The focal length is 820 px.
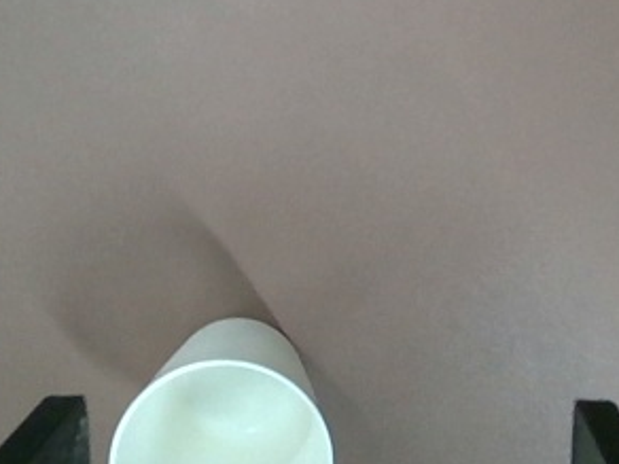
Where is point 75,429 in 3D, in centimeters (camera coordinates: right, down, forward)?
(-4.1, 3.4, 15.3)

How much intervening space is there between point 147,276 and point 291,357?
73 mm

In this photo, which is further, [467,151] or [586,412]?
[467,151]

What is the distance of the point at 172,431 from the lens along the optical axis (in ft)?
1.12

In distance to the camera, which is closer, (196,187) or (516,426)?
(196,187)

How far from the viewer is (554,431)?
1.293 ft

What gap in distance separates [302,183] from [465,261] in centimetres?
8.2

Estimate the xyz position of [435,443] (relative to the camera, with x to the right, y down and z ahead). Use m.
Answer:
(0.060, 0.098, 0.393)

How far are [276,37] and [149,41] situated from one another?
2.11 inches

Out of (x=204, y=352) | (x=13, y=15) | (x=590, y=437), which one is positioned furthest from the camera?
(x=13, y=15)

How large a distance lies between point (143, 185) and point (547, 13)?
0.19 m

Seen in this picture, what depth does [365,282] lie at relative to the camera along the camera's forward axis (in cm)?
37.4

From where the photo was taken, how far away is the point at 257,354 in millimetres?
317

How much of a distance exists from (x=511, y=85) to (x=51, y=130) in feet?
0.66

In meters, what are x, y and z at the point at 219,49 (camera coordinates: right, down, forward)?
(-0.038, -0.078, 0.349)

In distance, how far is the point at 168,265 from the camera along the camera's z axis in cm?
37.0

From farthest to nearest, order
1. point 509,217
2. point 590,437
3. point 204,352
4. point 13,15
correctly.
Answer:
point 509,217 → point 13,15 → point 204,352 → point 590,437

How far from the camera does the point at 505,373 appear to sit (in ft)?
1.27

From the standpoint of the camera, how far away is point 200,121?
1.167 ft

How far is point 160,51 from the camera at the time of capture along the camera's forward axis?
34.8 cm

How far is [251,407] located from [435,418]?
0.09 m

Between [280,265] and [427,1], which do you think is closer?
[427,1]

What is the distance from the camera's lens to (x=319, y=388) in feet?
1.26
